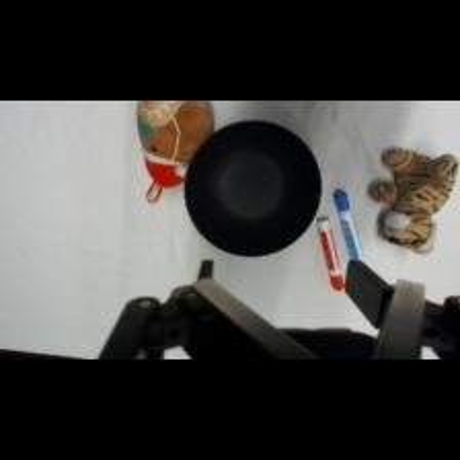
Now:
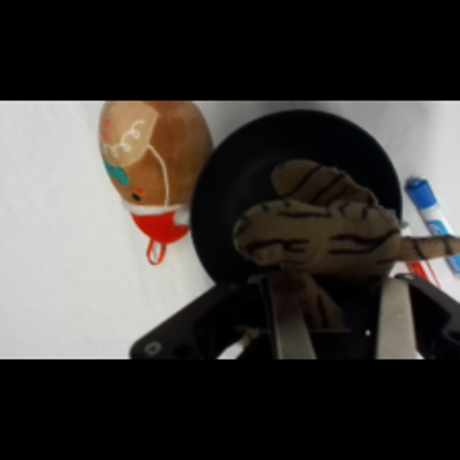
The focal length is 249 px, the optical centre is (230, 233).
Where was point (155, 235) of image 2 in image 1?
[158, 178]
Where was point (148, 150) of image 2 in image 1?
[171, 120]
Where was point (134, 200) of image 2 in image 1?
[151, 150]
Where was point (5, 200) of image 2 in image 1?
[47, 124]
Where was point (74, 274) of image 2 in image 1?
[86, 195]
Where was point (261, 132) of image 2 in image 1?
[247, 130]
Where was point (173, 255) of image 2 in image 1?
[165, 200]
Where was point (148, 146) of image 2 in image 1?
[172, 118]
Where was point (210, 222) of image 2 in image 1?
[198, 181]
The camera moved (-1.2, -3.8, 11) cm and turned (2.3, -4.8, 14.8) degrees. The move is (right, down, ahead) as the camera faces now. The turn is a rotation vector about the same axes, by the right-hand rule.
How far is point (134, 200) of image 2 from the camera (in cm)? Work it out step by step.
Match in image 1: (151, 150)
Lens distortion: small
With the camera's turn undone = (151, 150) rotated by (-2.3, 4.8, -14.8) degrees = (157, 182)
Parallax in x = 157 - 134 = 23 px
Pixels from centre = 157 - 230 = -73 px
Depth = (focal length * move right - pixels from centre * move ahead) / parallax = (249 * (-1.2) - (-73) * 11) / 23 = (-298.8 - (-803)) / 23 = 504.2 / 23 = 21.9 cm
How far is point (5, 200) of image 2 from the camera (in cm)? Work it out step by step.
Match in image 1: (47, 124)
Lens distortion: small
With the camera's turn undone = (47, 124) rotated by (-2.3, 4.8, -14.8) degrees = (61, 185)
Parallax in x = 61 - 5 = 56 px
Pixels from centre = 61 - 230 = -169 px
Depth = (focal length * move right - pixels from centre * move ahead) / parallax = (249 * (-1.2) - (-169) * 11) / 56 = (-298.8 - (-1859)) / 56 = 1560.2 / 56 = 27.9 cm
